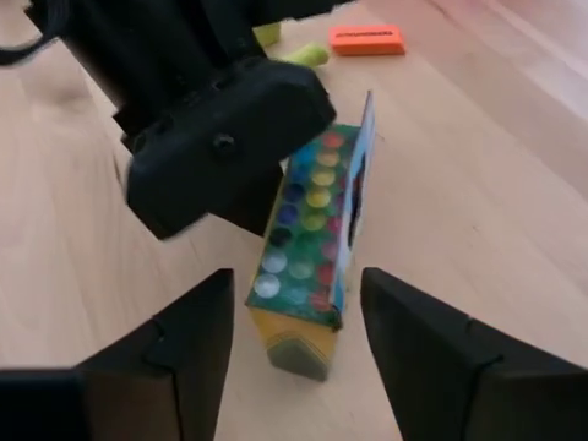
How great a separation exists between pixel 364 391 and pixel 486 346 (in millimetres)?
136

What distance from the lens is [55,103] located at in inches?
11.19

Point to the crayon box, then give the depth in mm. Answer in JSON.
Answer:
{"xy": [312, 250], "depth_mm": 122}

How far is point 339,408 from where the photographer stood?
18.5 centimetres

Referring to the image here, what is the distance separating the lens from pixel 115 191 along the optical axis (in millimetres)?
245

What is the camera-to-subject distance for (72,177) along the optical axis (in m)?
0.25

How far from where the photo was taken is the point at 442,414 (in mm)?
70

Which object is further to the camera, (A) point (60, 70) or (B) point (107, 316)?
(A) point (60, 70)

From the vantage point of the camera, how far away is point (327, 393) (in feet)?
0.62

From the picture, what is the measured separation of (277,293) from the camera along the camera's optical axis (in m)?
0.12

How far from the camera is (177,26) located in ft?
0.44

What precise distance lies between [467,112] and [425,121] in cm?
3.0

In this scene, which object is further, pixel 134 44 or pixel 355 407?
pixel 355 407

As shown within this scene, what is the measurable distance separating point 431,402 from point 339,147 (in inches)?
3.62

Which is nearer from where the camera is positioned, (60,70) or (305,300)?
(305,300)

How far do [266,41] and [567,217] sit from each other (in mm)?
234

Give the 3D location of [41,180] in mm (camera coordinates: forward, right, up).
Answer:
(250, -167, 26)

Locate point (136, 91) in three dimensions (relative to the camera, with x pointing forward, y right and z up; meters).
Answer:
(0.141, -0.058, 0.047)
